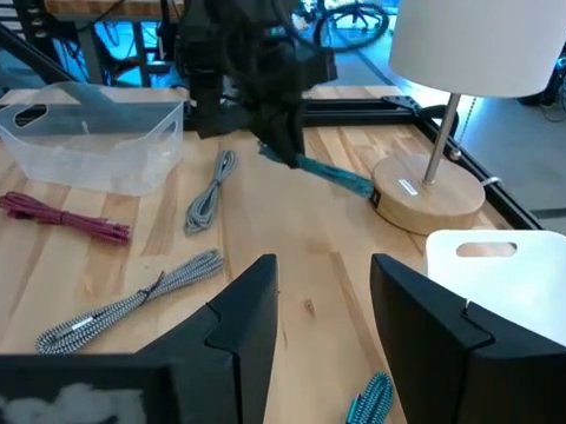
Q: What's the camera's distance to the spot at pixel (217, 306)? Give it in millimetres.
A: 74
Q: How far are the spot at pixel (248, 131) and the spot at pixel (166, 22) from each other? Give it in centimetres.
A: 107.8
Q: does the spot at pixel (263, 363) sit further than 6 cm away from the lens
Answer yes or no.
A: Yes
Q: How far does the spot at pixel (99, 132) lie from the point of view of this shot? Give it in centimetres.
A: 58.9
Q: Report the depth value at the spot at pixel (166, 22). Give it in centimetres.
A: 144.3
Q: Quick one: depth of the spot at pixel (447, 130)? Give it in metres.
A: 0.426
